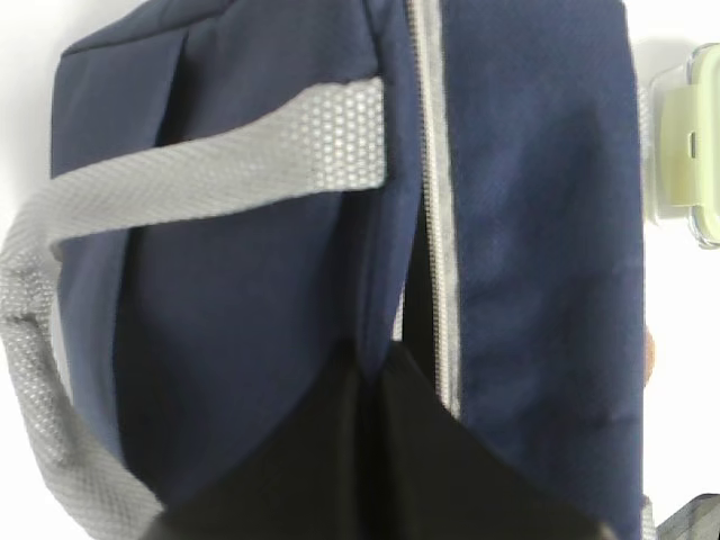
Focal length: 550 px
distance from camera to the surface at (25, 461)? Its depth is about 0.265 metres.
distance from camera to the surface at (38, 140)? Its depth is about 0.266 metres.
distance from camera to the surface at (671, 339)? Its depth is about 0.452 metres.
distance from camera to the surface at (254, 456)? Its depth is about 0.073 metres.
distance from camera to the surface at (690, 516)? Its depth is about 0.464 metres.
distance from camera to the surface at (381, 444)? Its depth is about 0.093 metres.
